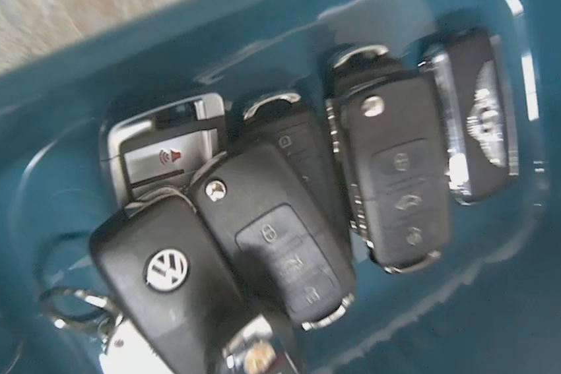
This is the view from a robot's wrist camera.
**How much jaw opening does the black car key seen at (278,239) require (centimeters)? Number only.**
3.1

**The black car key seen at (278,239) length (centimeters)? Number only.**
6.3

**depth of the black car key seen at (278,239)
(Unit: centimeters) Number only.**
13.4

